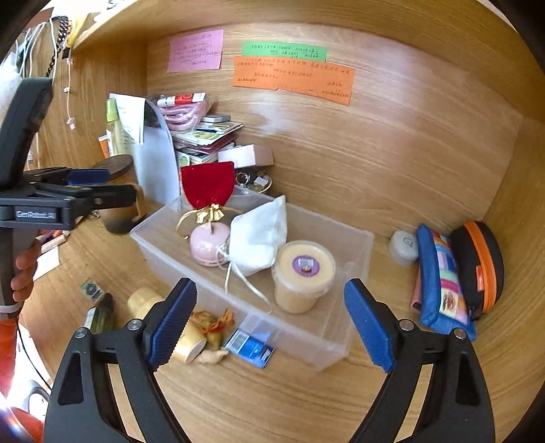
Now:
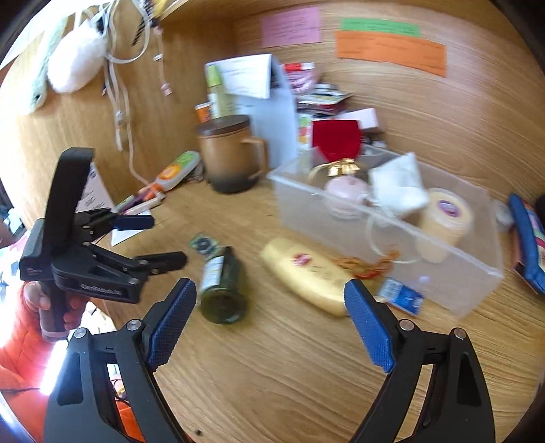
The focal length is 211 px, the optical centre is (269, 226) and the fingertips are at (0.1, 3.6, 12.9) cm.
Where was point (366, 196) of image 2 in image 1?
[222, 250]
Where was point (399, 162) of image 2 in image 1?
[261, 212]
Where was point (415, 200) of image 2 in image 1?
[261, 260]
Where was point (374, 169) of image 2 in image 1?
[237, 218]
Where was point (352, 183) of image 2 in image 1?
[214, 232]
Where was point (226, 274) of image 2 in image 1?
[94, 326]
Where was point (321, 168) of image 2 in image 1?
[188, 215]
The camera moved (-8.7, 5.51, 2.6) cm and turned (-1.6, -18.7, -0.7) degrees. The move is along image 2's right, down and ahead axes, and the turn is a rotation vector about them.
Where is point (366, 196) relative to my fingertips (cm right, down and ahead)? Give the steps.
In image 1: (222, 250)
Lens distortion: too large to triangulate
Estimated depth: about 23.6 cm
Right of the camera: about 11.9 cm
Down from the camera: about -3.7 cm
From the fingertips = (right, down, depth) - fingertips = (11.9, -3.7, 23.6) - (0.1, 3.6, 12.9) = (11.8, -7.3, 10.7) cm
Is that point where the fingertips would close? no
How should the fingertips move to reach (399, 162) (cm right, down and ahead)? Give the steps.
In image 1: (261, 212)
Lens distortion: too large to triangulate
Estimated depth: about 22.1 cm
Right of the camera: about 16.4 cm
Down from the camera: about -8.1 cm
From the fingertips = (right, down, depth) - fingertips = (16.4, -8.1, 22.1) - (0.1, 3.6, 12.9) = (16.3, -11.7, 9.2) cm
Is that point where the fingertips would close? no
